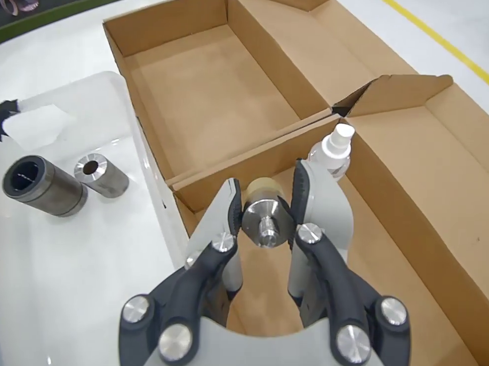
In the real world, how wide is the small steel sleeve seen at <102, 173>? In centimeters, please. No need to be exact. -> 4 cm
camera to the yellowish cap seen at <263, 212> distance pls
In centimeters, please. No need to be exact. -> 11 cm
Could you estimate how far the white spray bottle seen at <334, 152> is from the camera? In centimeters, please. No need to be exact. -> 20 cm
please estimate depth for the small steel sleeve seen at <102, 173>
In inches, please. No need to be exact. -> 10 in
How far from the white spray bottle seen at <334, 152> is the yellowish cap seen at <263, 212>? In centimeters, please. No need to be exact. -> 12 cm
